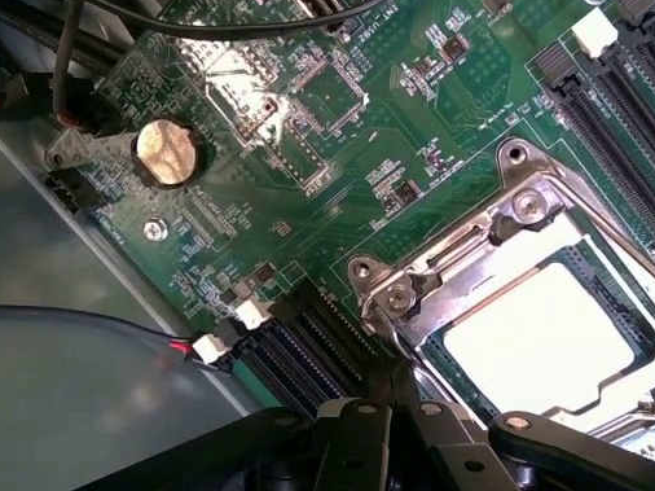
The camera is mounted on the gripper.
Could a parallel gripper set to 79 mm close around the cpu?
Yes
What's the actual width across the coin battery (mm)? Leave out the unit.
21
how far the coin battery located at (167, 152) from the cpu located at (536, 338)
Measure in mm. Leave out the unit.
123
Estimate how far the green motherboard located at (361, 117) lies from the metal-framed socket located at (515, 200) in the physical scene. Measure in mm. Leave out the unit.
49
